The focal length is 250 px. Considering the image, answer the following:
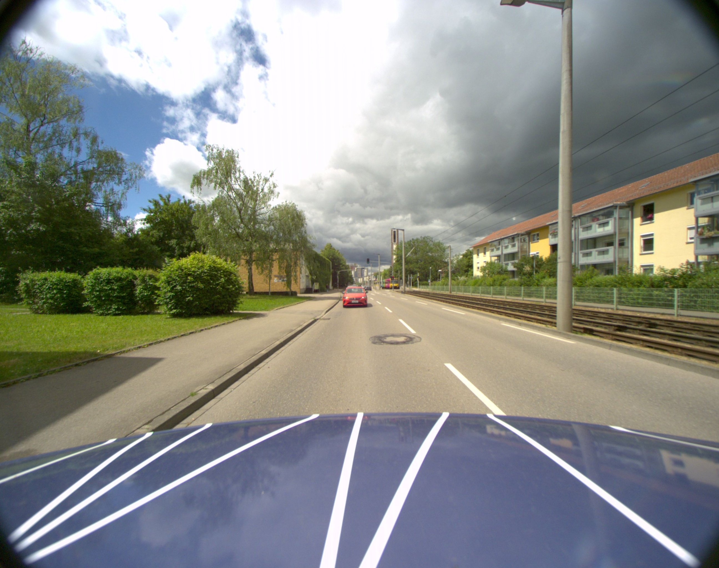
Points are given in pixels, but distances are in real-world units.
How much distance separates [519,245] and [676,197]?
1595 cm

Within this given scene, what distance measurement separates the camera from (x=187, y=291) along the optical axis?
968 centimetres

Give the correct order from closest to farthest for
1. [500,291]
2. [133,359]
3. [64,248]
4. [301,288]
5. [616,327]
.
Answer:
[133,359] < [616,327] < [64,248] < [500,291] < [301,288]

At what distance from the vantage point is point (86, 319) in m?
10.3

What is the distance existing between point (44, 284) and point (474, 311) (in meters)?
20.1

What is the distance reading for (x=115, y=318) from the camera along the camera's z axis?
11.0 m

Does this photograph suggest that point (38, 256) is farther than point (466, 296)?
No

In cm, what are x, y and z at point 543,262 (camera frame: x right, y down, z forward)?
(1668, -221, 2304)

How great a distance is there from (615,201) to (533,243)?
11.0 m

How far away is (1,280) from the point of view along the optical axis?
1607 centimetres

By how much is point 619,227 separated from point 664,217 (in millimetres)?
2615

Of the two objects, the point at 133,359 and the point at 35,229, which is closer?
the point at 133,359

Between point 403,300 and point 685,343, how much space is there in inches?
660

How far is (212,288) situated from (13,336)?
4942mm

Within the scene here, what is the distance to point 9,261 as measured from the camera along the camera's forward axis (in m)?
16.1

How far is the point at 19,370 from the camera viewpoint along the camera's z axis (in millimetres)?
4372

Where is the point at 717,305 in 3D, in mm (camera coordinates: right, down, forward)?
(15186, 783, 10762)

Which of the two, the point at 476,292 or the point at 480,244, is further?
the point at 480,244

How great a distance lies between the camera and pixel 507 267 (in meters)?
35.5

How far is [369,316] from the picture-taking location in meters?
12.7

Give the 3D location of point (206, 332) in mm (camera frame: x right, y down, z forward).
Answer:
(-4956, 1461, 8085)

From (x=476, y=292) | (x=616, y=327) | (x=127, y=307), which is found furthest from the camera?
(x=476, y=292)

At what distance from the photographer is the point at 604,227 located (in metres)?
23.5
